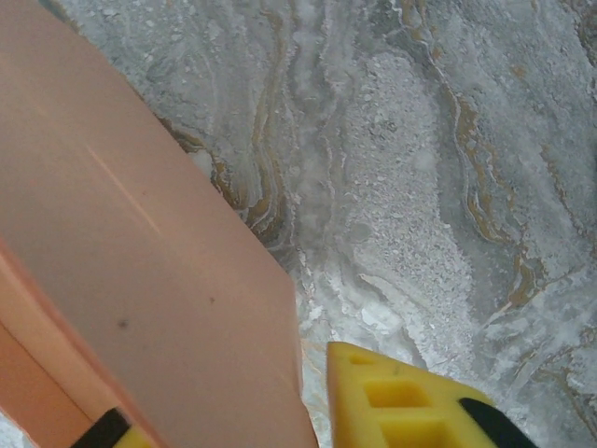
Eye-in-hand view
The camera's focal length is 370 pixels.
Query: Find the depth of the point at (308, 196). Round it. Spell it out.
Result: Eight inches
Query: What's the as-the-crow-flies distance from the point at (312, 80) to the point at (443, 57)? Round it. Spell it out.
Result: Three inches
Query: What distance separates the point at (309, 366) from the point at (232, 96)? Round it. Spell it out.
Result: Six inches
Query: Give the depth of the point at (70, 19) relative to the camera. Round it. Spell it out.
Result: Eight inches
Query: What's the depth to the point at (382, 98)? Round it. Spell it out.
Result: Eight inches
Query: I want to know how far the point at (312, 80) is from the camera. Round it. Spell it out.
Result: Eight inches
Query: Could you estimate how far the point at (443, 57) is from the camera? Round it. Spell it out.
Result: Eight inches
